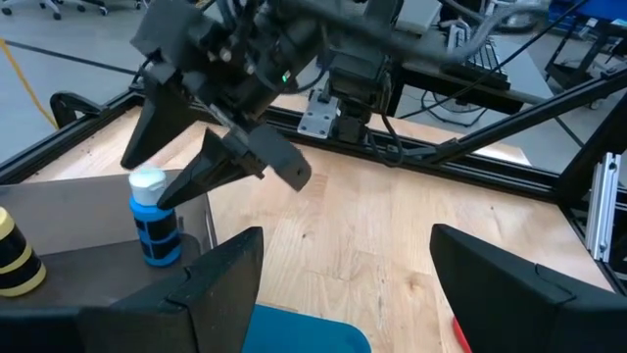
**Question:** Determine the axial distance between the fingertips and the white cap. Give it in m. Roughly is fine.
**Answer:** About 0.14 metres.

**Question:** Please report the left/right offset of the white cap from the gripper. Give it in m. Roughly is fine.
**Answer:** 0.15 metres left.

